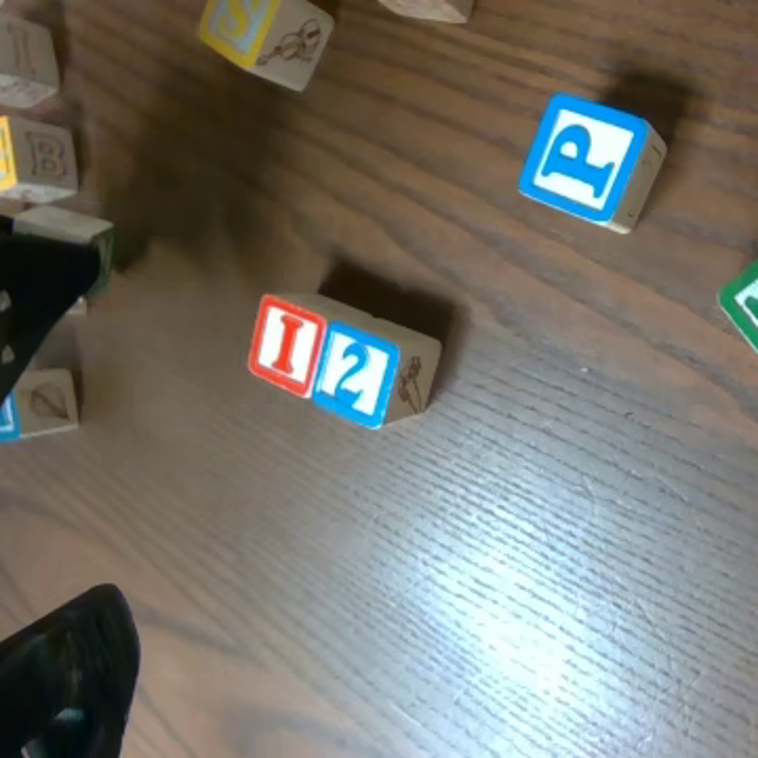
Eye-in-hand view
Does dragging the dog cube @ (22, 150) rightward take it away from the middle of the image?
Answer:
No.
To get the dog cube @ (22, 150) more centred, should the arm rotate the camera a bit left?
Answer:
Yes.
